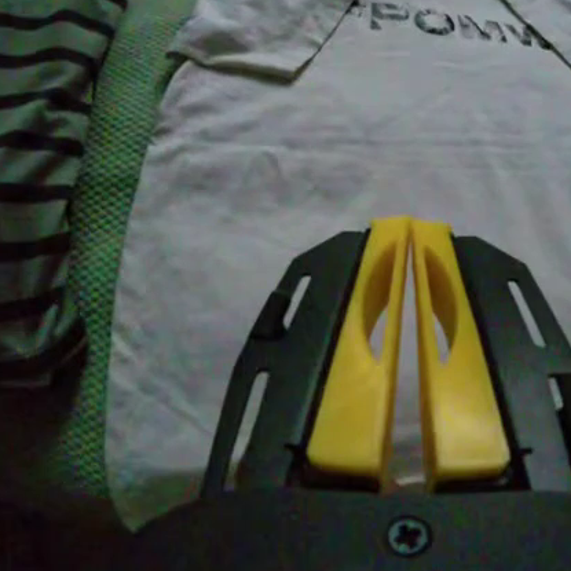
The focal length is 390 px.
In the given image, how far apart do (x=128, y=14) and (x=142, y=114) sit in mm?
209

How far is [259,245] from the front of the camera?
34.1cm

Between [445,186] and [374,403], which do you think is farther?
[445,186]

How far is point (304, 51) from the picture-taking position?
398mm

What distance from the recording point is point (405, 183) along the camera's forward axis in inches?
13.26

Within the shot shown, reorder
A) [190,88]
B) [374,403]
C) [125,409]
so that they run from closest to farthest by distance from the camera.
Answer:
[374,403]
[125,409]
[190,88]

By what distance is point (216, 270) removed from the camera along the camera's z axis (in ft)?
1.111

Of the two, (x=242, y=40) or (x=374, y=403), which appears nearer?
(x=374, y=403)

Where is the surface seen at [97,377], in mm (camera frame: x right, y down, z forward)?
(-170, 80, 332)

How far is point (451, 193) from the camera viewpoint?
1.071 feet

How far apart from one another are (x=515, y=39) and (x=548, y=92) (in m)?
0.107

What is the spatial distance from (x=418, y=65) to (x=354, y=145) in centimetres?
14.2

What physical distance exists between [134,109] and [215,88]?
0.095 metres

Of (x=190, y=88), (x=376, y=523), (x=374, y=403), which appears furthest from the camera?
(x=190, y=88)

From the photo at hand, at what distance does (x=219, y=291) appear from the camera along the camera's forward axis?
33.3 cm

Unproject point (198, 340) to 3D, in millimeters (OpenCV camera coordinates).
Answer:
(-72, 45, 324)

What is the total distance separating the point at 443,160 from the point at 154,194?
27.9 centimetres

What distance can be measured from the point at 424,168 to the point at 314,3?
27.3cm

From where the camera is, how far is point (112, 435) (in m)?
0.313

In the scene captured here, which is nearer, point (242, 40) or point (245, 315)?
point (245, 315)

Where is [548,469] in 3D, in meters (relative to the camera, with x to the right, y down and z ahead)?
(0.043, 0.034, 0.053)

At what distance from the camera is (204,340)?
32.4 cm

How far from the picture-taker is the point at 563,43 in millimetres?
364
